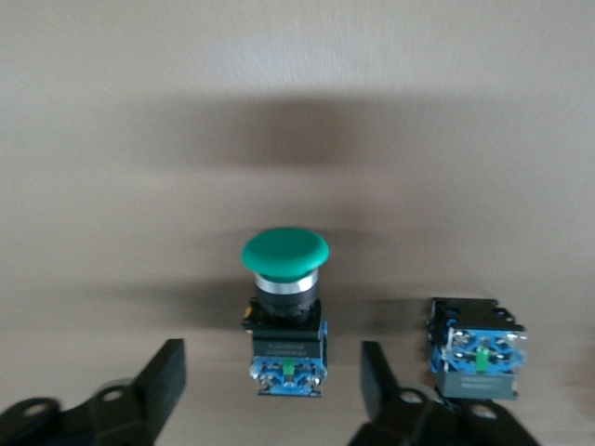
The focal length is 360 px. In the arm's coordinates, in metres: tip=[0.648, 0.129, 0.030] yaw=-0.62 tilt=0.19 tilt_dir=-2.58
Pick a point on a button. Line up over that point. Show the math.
Button: at (285, 280)
Going straight down, the gripper lands at: (277, 348)
Error right in the image: about 0.005 m
Error up in the image: about 0.037 m
Image right, in the arm's axes = (cos(yaw), sin(yaw)) = (cos(-0.62), sin(-0.62)) = (0.814, -0.581)
Image up, in the arm's axes = (-sin(yaw), cos(yaw)) = (0.581, 0.814)
Move = error right * image right + error up * image up = 0.005 * (0.814, -0.581) + 0.037 * (0.581, 0.814) = (0.026, 0.027) m
Goal = tip + move = (0.648, 0.129) + (0.026, 0.027) = (0.674, 0.156) m
Length of the move = sqrt(0.026^2 + 0.027^2) = 0.037 m
Lined up before the move (within 0.02 m)? 0.037 >= 0.02, so no
